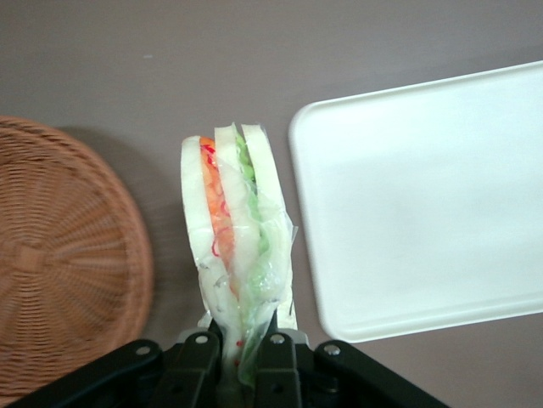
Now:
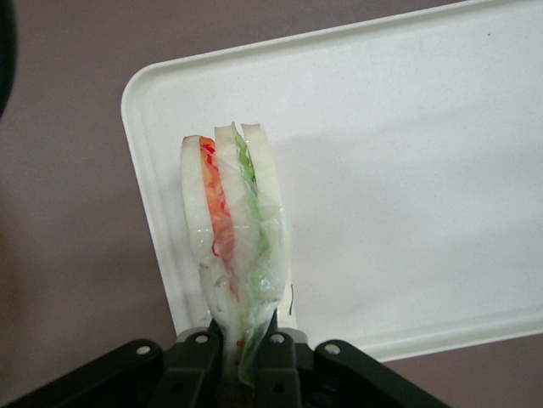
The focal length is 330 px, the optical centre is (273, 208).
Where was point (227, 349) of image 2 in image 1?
moved
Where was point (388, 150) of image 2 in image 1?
[478, 164]
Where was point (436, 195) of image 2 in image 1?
[514, 197]
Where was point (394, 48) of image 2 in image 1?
[485, 92]
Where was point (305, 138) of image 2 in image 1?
[419, 154]
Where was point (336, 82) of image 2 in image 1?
[442, 114]
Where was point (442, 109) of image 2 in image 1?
[519, 134]
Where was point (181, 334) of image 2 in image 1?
on the gripper
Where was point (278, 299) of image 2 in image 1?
moved
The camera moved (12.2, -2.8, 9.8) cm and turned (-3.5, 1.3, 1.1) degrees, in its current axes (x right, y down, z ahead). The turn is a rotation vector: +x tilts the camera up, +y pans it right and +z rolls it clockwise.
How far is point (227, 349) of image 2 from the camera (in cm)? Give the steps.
Match in image 1: it moved, so can't triangulate
Estimated depth ≈ 12.4 cm
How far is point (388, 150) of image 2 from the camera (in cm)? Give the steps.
Match in image 1: (478, 164)
Lens distortion: small
Without the rotation = (478, 164) rotated by (3.5, -1.3, -1.1) degrees = (469, 140)
Parallax in x = 469 - 388 = 81 px
Pixels from centre = 469 - 273 = 196 px
Depth = (focal length * move right - pixels from centre * move ahead) / parallax = (330 * 12.2 - 196 * 9.8) / 81 = (4026 - 1920.8) / 81 = 2105.2 / 81 = 26.0 cm
